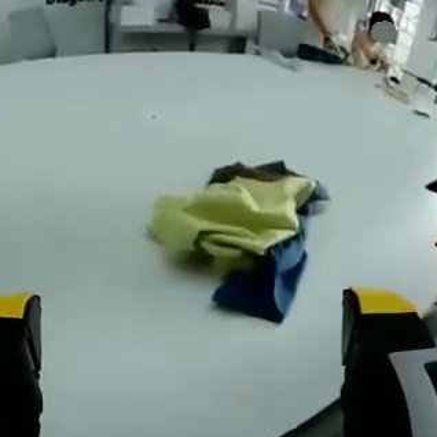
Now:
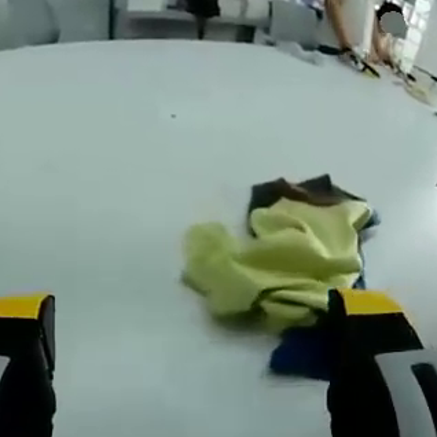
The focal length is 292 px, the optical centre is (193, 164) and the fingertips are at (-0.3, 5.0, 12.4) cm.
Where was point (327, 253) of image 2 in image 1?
[257, 208]
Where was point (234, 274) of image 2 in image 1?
[183, 225]
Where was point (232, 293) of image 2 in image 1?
[182, 238]
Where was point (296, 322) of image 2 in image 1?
[233, 263]
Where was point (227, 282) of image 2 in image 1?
[179, 231]
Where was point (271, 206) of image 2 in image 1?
[227, 182]
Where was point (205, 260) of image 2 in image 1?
[164, 218]
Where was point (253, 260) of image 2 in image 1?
[196, 211]
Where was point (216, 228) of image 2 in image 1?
[178, 198]
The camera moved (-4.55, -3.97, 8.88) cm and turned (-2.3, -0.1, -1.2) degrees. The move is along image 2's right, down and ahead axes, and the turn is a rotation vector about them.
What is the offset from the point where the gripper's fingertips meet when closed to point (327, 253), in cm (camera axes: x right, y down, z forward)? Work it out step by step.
Match in image 1: (257, 208)
Lens distortion: too large to triangulate
Depth by eye ≈ 22.9 cm
Right of the camera ≈ 11.8 cm
Down from the camera ≈ 7.8 cm
Offset = (right, down, depth) - fingertips = (11.8, 7.8, 22.9) - (-0.3, 5.0, 12.4) = (12.1, 2.8, 10.5) cm
Between the fingers? no
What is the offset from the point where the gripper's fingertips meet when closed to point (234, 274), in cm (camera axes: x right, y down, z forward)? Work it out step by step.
Match in image 1: (183, 225)
Lens distortion: too large to triangulate
Depth by eye ≈ 21.8 cm
Right of the camera ≈ 3.2 cm
Down from the camera ≈ 8.6 cm
Offset = (right, down, depth) - fingertips = (3.2, 8.6, 21.8) - (-0.3, 5.0, 12.4) = (3.5, 3.6, 9.4) cm
Between the fingers? no
